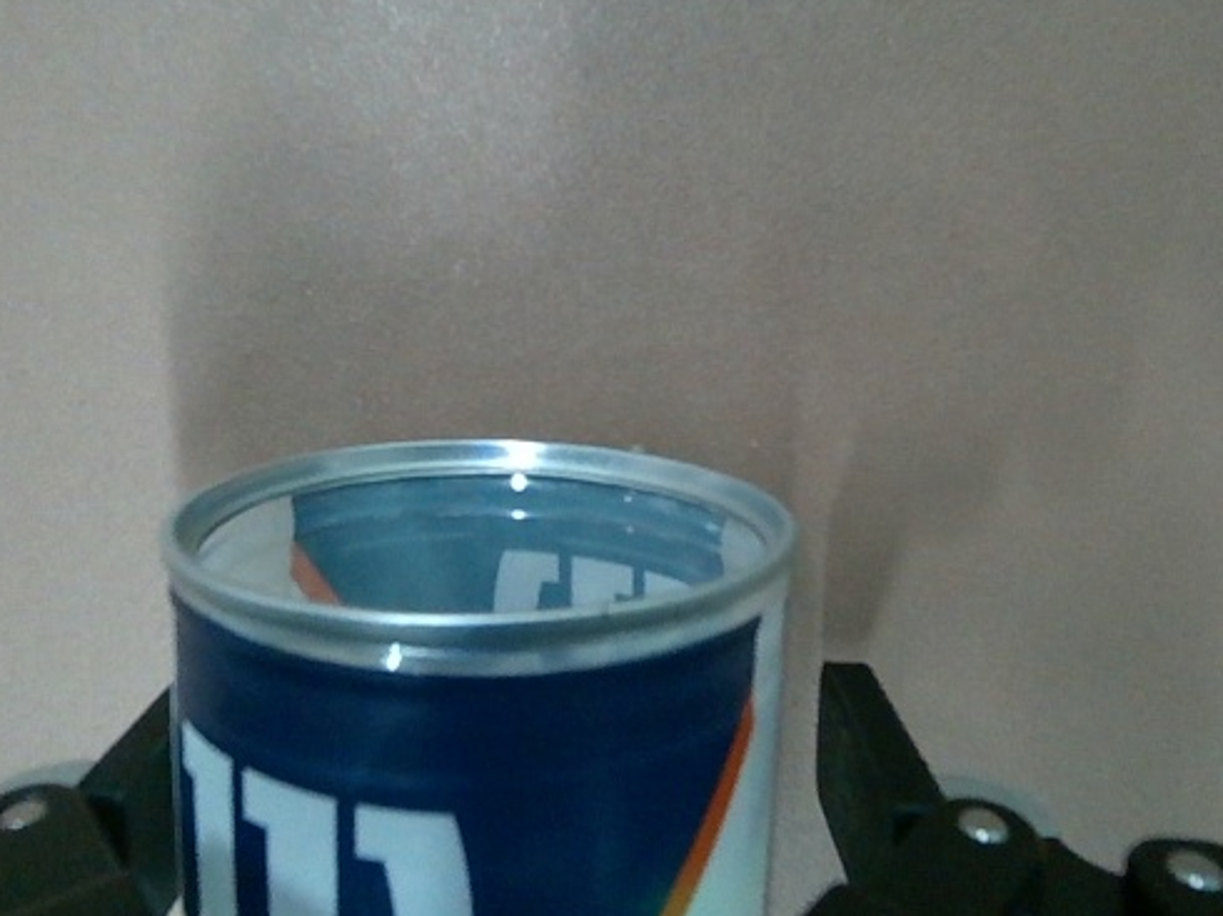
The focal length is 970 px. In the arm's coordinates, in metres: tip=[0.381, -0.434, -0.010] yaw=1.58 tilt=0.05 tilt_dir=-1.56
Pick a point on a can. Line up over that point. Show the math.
Can: pixel (480, 680)
Going straight down, the gripper lands at: (536, 718)
Error right in the picture ≈ 0.004 m
Error up in the picture ≈ 0.036 m
Picture right, in the arm's axes = (cos(yaw), sin(yaw)) = (cos(1.58), sin(1.58)) = (-0.009, 1.000)
Picture up, in the arm's axes = (-sin(yaw), cos(yaw)) = (-1.000, -0.009)
Move = error right * picture right + error up * picture up = 0.004 * (-0.009, 1.000) + 0.036 * (-1.000, -0.009) = (-0.036, 0.004) m
Goal = tip + move = (0.381, -0.434) + (-0.036, 0.004) = (0.345, -0.430) m
Length of the move = sqrt((-0.036)^2 + 0.004^2) = 0.036 m
Already lined up (within 0.02 m)? 0.036 >= 0.02, so no
